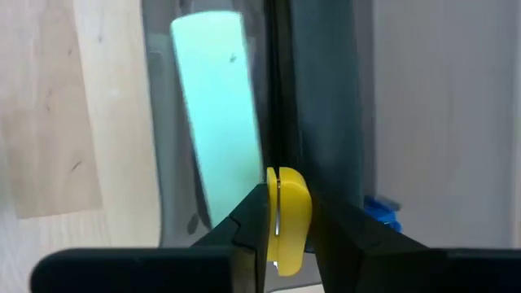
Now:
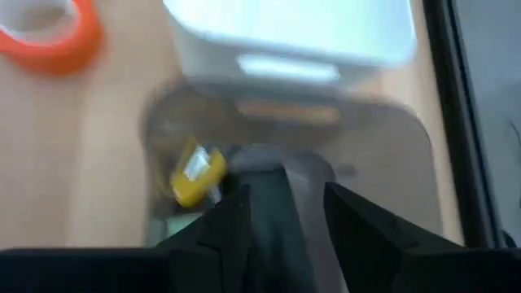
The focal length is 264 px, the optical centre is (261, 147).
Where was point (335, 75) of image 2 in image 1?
out of view
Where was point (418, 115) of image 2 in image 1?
out of view
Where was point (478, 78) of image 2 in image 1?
out of view
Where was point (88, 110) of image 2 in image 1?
out of view
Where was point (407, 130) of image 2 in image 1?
out of view
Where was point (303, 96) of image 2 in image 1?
out of view
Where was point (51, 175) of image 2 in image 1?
[47, 0]
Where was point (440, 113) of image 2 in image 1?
out of view
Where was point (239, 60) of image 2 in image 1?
out of view
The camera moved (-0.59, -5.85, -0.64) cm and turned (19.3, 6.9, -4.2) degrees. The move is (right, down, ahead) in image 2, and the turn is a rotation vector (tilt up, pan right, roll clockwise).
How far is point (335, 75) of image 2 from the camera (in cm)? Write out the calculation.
Same point in image 1: out of view, so can't triangulate
Estimated depth ≈ 14.9 cm
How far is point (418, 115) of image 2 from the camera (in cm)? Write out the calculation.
Same point in image 1: out of view, so can't triangulate
Estimated depth ≈ 24.3 cm
